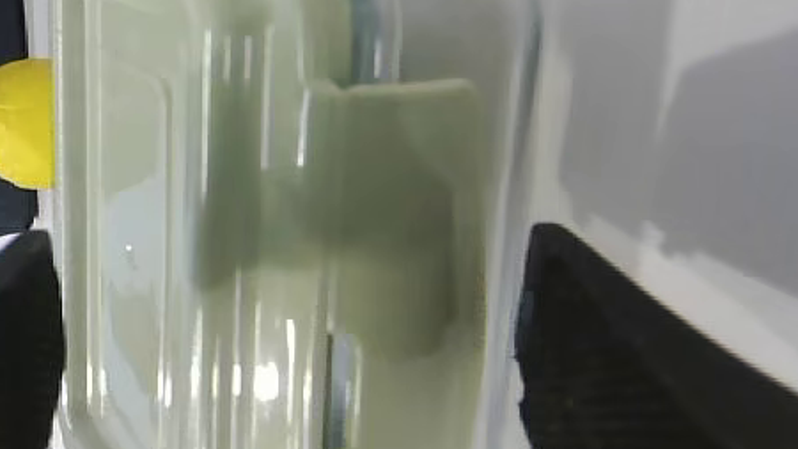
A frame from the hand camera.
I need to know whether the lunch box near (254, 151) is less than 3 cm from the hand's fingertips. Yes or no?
Yes
